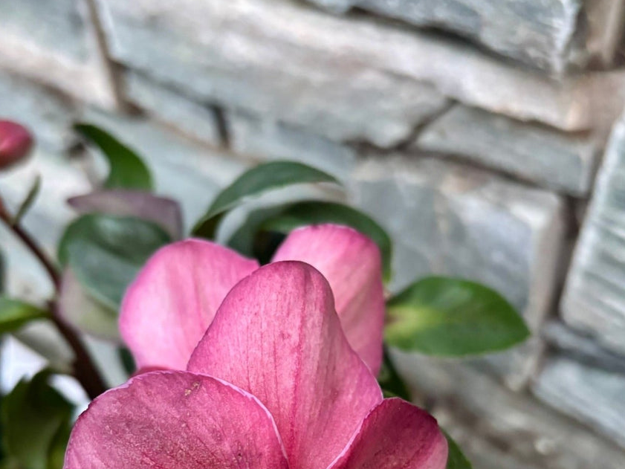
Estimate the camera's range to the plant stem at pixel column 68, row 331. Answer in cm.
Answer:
28.8 cm
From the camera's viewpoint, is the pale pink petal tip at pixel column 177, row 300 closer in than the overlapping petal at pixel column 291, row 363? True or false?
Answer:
False
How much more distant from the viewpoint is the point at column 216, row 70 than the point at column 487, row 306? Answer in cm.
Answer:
7.1 cm
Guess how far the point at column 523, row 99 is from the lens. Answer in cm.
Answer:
28.3 cm
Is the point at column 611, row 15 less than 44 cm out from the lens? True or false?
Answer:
True
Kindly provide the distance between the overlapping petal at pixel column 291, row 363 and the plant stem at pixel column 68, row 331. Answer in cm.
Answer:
12.0 cm
